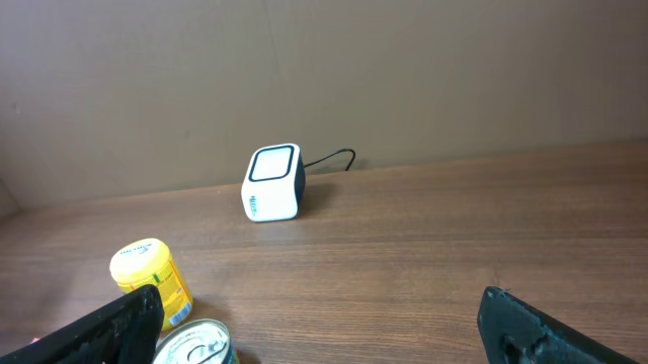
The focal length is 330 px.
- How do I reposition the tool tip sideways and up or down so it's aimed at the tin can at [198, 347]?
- left by 0.109 meters and down by 0.185 meters
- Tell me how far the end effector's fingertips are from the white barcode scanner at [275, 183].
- 0.427 meters
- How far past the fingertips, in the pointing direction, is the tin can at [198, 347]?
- 0.130 meters
